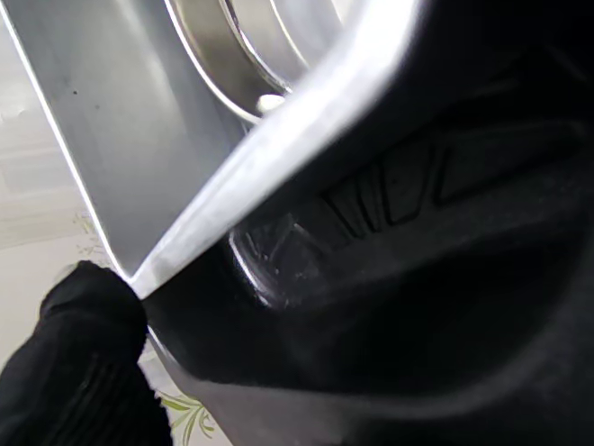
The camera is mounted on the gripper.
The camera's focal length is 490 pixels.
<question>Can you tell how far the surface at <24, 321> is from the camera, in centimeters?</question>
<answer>About 49.1 cm</answer>
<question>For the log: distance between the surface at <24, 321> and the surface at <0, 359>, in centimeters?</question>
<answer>About 4.4 cm</answer>
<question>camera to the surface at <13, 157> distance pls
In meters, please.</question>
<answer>About 0.557 m</answer>
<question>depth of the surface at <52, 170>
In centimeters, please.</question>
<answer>About 57.6 cm</answer>
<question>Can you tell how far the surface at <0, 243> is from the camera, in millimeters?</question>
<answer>About 512 mm</answer>
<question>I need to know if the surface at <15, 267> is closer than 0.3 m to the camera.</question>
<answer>No</answer>
